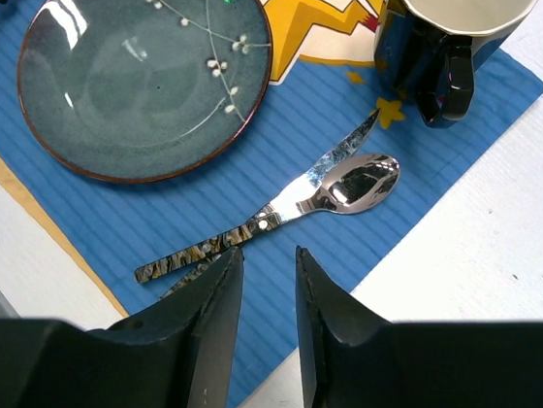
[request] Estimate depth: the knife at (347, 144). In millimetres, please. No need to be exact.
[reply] I'd estimate 309 mm.
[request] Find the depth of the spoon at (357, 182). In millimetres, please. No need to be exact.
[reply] The spoon at (357, 182) sits about 285 mm away.
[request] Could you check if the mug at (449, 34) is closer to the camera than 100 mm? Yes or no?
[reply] no
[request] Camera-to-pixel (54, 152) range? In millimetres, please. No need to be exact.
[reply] Maybe 306 mm.
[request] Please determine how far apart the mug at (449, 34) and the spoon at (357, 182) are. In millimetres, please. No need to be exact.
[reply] Somewhere around 115 mm.
